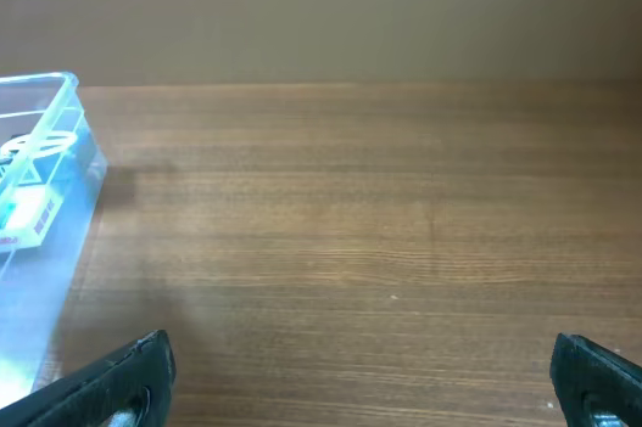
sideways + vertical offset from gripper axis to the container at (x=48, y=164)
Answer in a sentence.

The sideways and vertical offset from the gripper's axis to the container at (x=48, y=164) is 27.9 cm left and 3.5 cm down.

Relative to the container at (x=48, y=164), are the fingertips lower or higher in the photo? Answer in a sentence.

In the photo, the fingertips appear lower than the container at (x=48, y=164).

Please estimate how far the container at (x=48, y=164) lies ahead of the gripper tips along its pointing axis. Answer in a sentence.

Measured along the approach axis, the fingertips are short of the container by 24.5 cm.

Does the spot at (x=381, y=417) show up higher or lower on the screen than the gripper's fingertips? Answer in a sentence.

The spot at (x=381, y=417) is lower in the photo.

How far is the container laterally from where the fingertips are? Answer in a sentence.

The TCP must translate sideways to align with the container, by 27.9 cm left.

